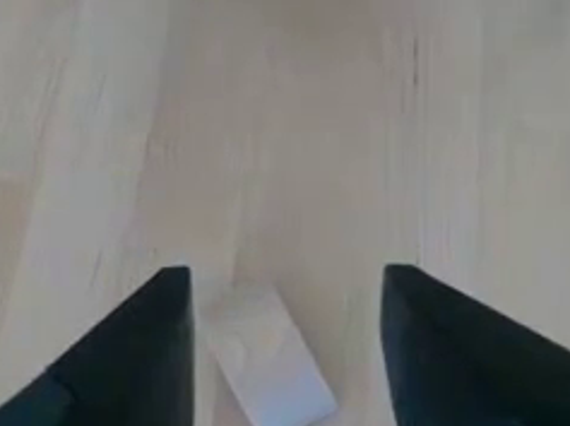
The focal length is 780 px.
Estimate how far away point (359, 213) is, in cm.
32.0
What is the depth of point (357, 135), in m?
0.333
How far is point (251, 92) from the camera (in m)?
0.352
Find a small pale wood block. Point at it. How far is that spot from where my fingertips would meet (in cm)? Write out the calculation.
Where the fingertips would meet: at (297, 313), depth ≈ 10.9 cm
Small pale wood block: at (265, 364), depth ≈ 27.7 cm
Ahead = object depth - fingertip depth = 27.7 - 10.9 = 16.8 cm
Right of the fingertips ≈ 0.5 cm
Down from the fingertips ≈ 4.7 cm
Distance = √(ahead² + right² + down²) = √(16.8² + 0.5² + 4.7²) = 17.5 cm
